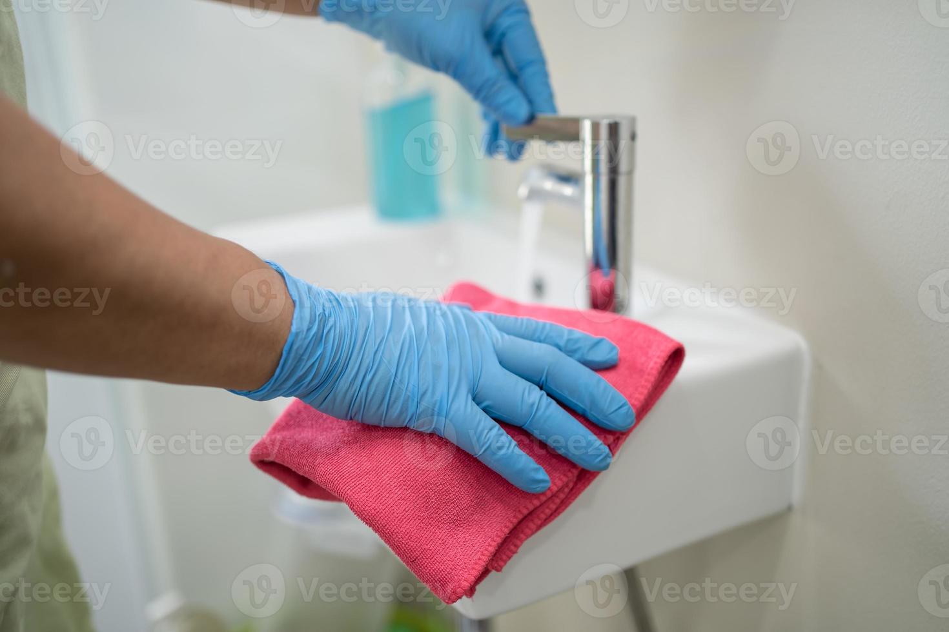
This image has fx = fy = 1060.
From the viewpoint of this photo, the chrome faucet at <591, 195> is 69 centimeters away.
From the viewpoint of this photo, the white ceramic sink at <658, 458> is 64 centimeters away.
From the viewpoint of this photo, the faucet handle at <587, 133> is 67 centimeters away.
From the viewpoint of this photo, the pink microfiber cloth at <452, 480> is 58 centimeters away.
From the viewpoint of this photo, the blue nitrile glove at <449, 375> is 59 centimeters away.
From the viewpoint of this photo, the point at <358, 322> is 59 centimeters away.
